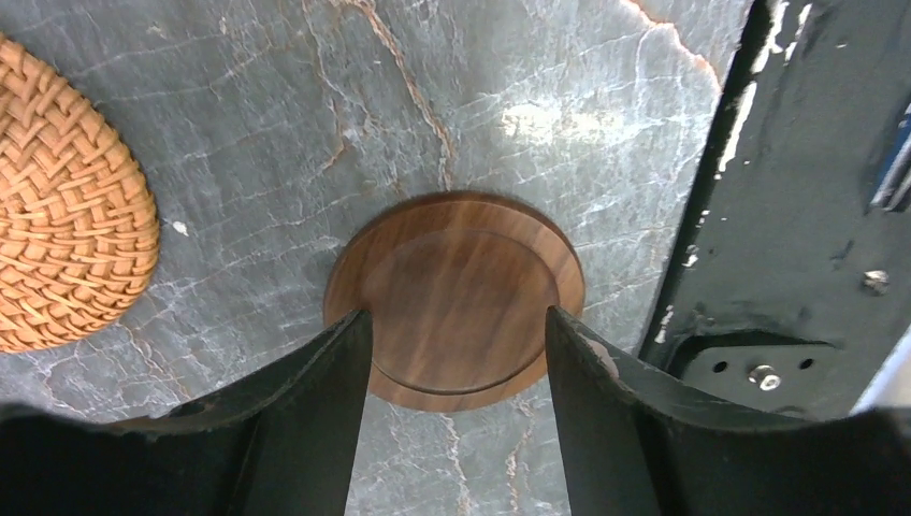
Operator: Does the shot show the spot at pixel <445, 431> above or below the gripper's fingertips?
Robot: below
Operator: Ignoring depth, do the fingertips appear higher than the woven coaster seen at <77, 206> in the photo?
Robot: no
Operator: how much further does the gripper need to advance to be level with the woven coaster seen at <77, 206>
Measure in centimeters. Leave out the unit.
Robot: 0.9
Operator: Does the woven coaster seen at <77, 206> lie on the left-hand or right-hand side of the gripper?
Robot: left
